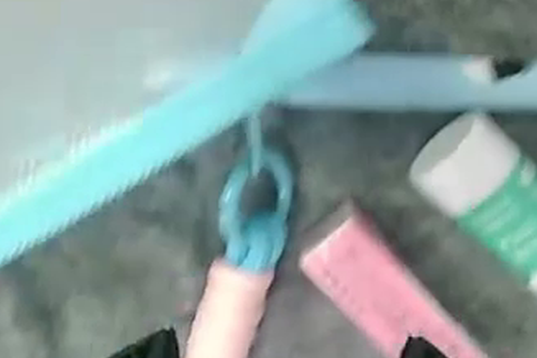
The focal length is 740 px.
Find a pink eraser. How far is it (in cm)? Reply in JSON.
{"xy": [401, 302], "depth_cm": 16.6}
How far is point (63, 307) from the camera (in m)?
0.18
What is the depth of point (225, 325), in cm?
17.7
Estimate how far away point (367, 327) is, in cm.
17.1
